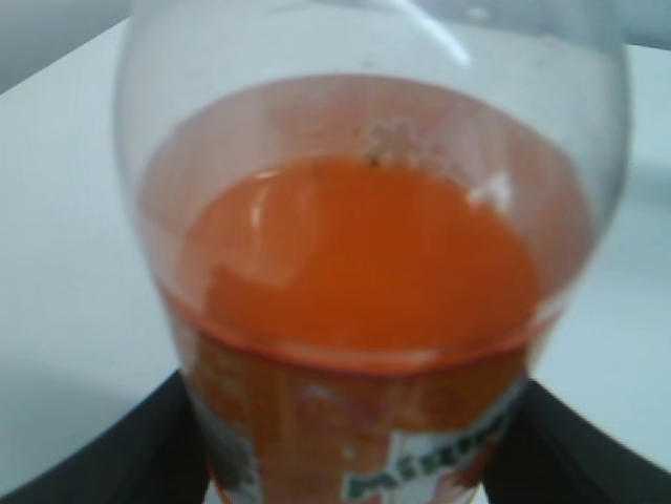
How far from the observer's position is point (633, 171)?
1.158 ft

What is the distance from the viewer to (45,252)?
0.916ft

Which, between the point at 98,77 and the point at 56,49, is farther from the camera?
the point at 56,49

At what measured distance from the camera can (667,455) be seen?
20.6 centimetres

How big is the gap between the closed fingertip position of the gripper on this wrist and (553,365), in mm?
153

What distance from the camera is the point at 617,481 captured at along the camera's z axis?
0.229 ft

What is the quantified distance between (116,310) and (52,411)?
0.176 ft

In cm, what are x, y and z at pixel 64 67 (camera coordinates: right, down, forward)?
(-23.2, -14.3, 44.5)

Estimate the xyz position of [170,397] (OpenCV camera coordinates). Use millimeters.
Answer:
(-30, 29, 94)

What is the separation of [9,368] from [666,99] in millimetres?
492

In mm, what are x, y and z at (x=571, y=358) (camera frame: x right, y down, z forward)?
(109, 57, 239)

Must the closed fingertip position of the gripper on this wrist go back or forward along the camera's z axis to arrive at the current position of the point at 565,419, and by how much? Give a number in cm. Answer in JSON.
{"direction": "back", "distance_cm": 3.3}

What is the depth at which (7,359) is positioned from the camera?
9.02 inches

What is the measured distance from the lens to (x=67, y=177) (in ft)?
1.083

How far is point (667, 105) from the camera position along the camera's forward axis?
0.421 meters

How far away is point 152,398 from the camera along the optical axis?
94 millimetres

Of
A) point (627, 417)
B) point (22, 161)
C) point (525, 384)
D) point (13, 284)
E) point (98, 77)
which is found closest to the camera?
point (525, 384)

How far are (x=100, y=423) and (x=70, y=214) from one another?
5.58 inches

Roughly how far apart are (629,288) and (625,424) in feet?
0.274

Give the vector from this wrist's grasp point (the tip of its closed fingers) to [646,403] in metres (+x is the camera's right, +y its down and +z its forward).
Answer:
(0.130, 0.037, 0.103)

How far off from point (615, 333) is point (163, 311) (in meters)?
0.219

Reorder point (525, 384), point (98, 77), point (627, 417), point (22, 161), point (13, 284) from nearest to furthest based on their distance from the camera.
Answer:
1. point (525, 384)
2. point (627, 417)
3. point (13, 284)
4. point (22, 161)
5. point (98, 77)

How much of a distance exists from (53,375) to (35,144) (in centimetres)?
19.9

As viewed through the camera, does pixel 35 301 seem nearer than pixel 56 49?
Yes

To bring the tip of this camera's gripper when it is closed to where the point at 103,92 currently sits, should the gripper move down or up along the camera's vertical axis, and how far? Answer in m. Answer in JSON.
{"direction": "up", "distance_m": 0.149}

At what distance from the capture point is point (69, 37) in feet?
1.722

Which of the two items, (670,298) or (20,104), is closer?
(670,298)
